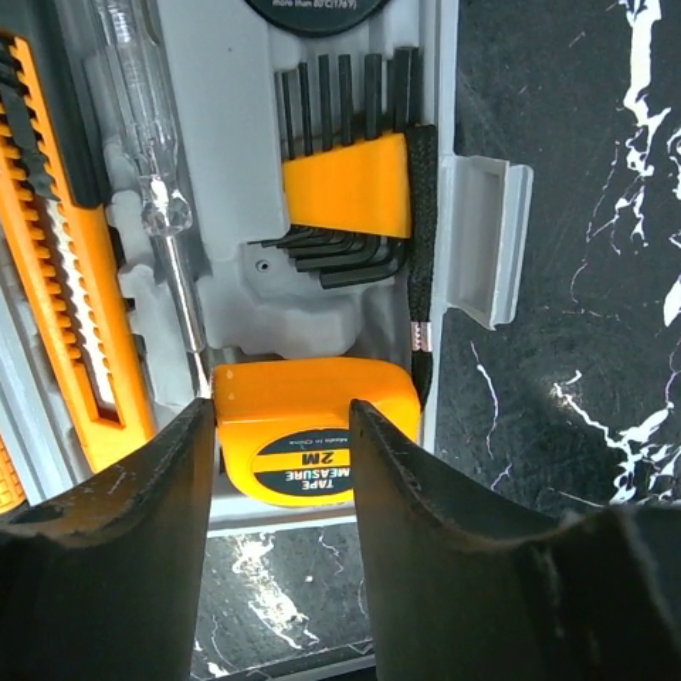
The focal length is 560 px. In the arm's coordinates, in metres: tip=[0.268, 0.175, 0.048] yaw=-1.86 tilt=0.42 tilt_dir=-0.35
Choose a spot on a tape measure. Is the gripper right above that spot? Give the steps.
Tape measure: at (280, 410)
Spot straight below the gripper: (283, 407)
Error right in the picture ≈ -0.001 m
Error up in the picture ≈ 0.000 m
Picture right, in the arm's axes = (cos(yaw), sin(yaw)) = (cos(-1.86), sin(-1.86)) = (-0.285, -0.958)
Picture up, in the arm's axes = (-sin(yaw), cos(yaw)) = (0.958, -0.285)
Move = error right * picture right + error up * picture up = -0.001 * (-0.285, -0.958) + 0.000 * (0.958, -0.285) = (0.000, 0.001) m
New position = tip + move = (0.268, 0.175) + (0.000, 0.001) = (0.268, 0.176) m
Length of the move = sqrt(0.000^2 + 0.001^2) = 0.001 m
Lined up (within 0.02 m)? 0.001 < 0.02, so yes
